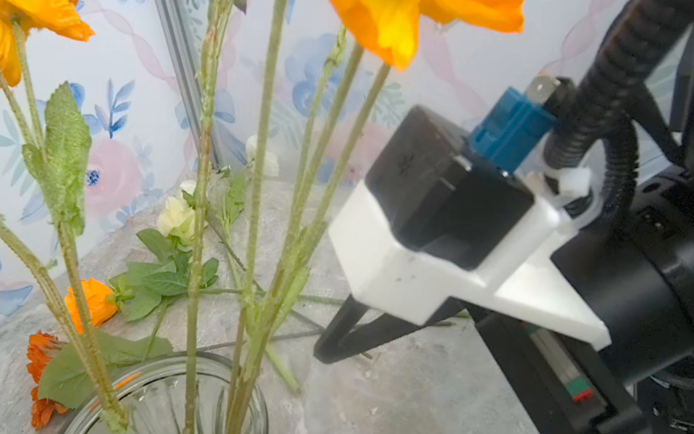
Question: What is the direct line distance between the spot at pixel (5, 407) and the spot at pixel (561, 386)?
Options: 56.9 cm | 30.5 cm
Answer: 56.9 cm

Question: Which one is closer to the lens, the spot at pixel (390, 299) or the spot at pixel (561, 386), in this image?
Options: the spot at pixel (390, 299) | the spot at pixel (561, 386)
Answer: the spot at pixel (390, 299)

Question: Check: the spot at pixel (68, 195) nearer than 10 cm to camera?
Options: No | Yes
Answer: No

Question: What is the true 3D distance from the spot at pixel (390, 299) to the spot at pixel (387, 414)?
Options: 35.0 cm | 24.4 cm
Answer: 35.0 cm

